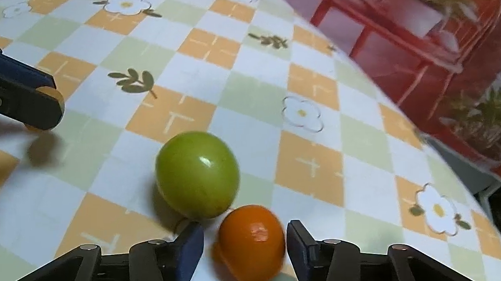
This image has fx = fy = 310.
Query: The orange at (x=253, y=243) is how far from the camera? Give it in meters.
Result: About 0.143 meters.
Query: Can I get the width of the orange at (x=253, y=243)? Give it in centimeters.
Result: About 3.8 centimeters.
